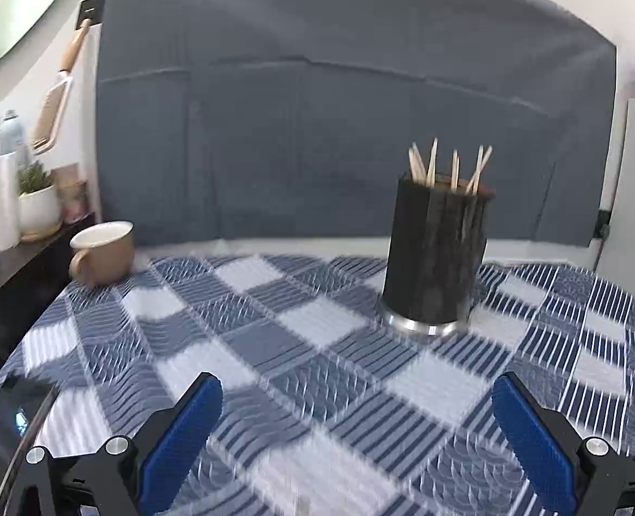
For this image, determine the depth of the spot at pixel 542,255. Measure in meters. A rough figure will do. about 0.70 m
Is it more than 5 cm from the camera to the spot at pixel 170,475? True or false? true
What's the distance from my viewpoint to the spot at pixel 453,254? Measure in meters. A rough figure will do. about 0.31 m
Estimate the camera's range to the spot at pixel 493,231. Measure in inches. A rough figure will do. about 26 in
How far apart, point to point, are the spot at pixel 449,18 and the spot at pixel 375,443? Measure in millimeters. about 662 mm
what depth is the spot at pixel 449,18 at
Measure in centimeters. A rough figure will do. about 47 cm
